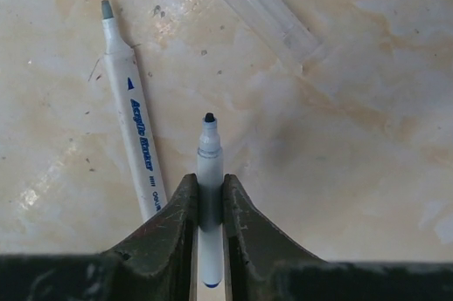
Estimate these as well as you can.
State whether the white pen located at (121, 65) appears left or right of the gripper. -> Left.
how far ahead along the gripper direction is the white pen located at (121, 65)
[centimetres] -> 3.6 centimetres.
